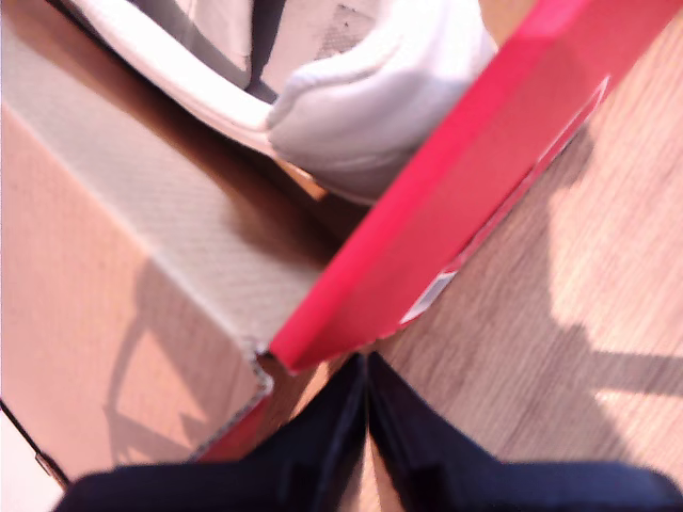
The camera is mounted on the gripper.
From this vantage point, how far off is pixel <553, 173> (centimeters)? About 16.9 cm
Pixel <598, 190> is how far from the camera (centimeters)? About 16.4 cm
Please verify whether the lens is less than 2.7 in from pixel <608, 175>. Nope
